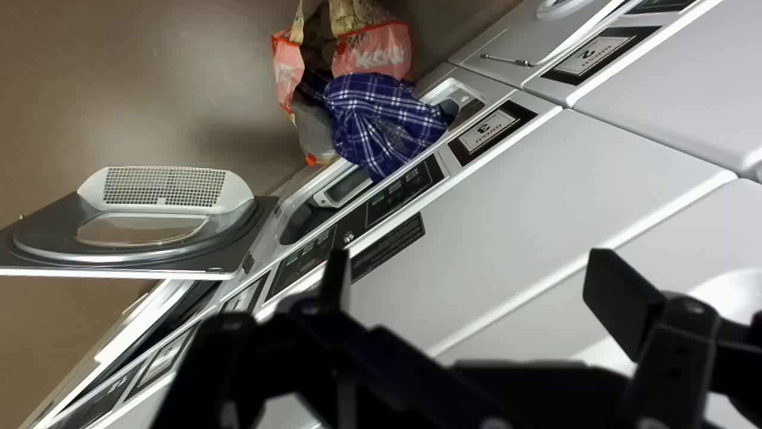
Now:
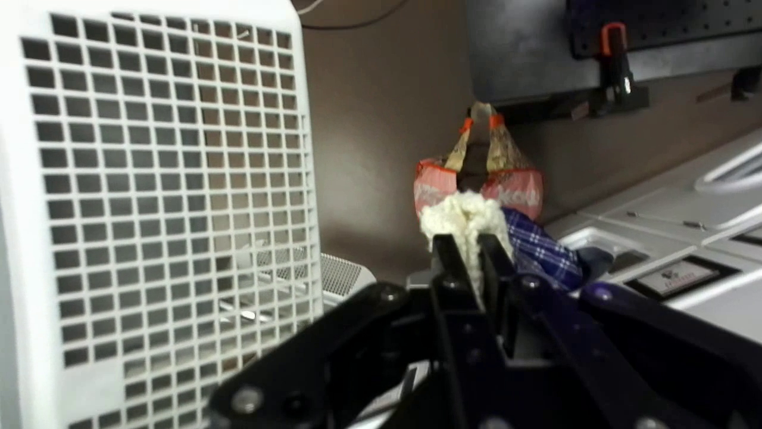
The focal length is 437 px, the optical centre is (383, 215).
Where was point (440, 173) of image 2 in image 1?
[288, 48]
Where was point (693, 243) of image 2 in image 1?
[515, 85]
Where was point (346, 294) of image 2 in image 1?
[213, 205]
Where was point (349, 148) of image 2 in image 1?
[190, 33]
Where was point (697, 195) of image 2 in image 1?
[539, 24]
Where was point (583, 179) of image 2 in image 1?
[450, 20]
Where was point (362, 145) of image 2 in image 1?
[204, 27]
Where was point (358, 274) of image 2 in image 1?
[223, 180]
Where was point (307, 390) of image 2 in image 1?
on the gripper
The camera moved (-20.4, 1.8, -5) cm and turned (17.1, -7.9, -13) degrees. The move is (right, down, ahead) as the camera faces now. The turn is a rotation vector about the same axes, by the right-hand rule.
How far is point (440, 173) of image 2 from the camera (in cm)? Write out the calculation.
In image 1: (288, 48)
Lens distortion: small
With the camera's turn undone = (288, 48) rotated by (-17.1, 7.9, 13) degrees = (376, 178)
Parallax in x = 376 − 440 = -64 px
Pixels from centre = 376 − 383 = -7 px
Depth = (focal length × move right − pixels from centre × move ahead) ÷ parallax = (437 × (-20.4) − (-7) × (-5)) ÷ (-64) = (-8914.8 − 35) ÷ (-64) = -8949.8 ÷ (-64) = 139.8 cm
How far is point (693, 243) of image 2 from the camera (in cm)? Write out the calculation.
In image 1: (515, 85)
Lens distortion: small
With the camera's turn undone = (515, 85) rotated by (-17.1, 7.9, 13) degrees = (590, 255)
Parallax in x = 590 − 693 = -103 px
Pixels from centre = 590 − 383 = 207 px
Depth = (focal length × move right − pixels from centre × move ahead) ÷ parallax = (437 × (-20.4) − 207 × (-5)) ÷ (-103) = (-8914.8 − (-1035)) ÷ (-103) = -7879.8 ÷ (-103) = 76.5 cm
